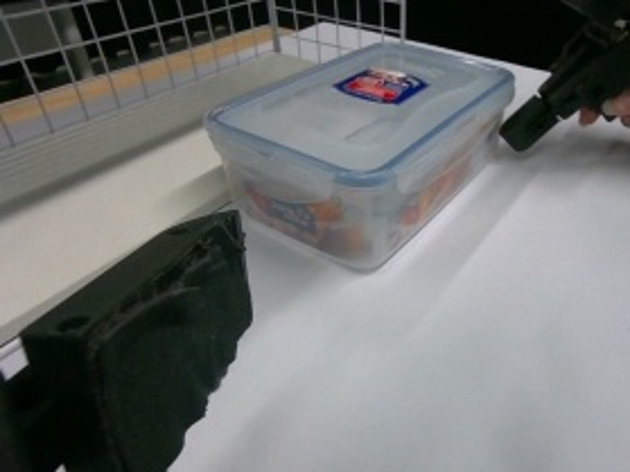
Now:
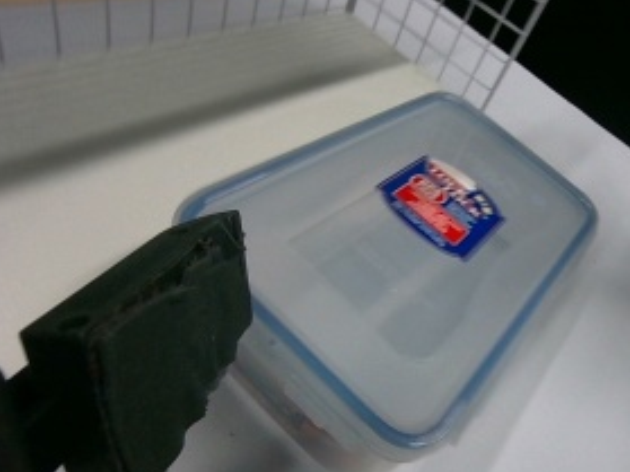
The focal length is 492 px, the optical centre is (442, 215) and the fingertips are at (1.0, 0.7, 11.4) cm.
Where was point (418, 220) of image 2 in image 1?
[363, 93]
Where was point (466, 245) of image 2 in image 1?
[399, 98]
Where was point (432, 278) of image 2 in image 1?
[376, 115]
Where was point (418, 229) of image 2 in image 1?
[363, 97]
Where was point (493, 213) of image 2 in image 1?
[420, 83]
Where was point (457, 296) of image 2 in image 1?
[395, 120]
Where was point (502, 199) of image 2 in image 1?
[428, 77]
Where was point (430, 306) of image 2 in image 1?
[376, 126]
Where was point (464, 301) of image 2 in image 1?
[401, 121]
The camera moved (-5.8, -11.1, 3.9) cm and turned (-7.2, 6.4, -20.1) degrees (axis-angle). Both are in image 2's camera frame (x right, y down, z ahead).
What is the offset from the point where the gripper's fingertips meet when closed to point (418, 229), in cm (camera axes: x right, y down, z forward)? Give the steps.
Same point in image 1: (363, 97)
Lens distortion: small
With the camera's turn undone = (363, 97) rotated by (7.2, -6.4, 20.1) degrees = (362, -4)
Disparity in y = -4 - 229 = -233 px
Pixels from centre = -4 - 215 = -219 px
Depth = (focal length * move down - pixels from centre * move ahead) / disparity = (492 * (-11.1) - (-219) * 3.9) / (-233) = (-5461.2 - (-854.1)) / (-233) = -4607.1 / (-233) = 19.8 cm
Right of the camera = (x - centre x) * depth / focal length = (418 - 442) * 19.8 / 492 = -1.0 cm
Down from the camera = (y - centre y) * depth / focal length = (229 - 215) * 19.8 / 492 = 0.6 cm
Offset = (right, down, depth) - fingertips = (-1.0, 0.6, 19.8) - (1.0, 0.7, 11.4) = (-2.0, -0.1, 8.4) cm
Would the fingertips close on that exact spot? no
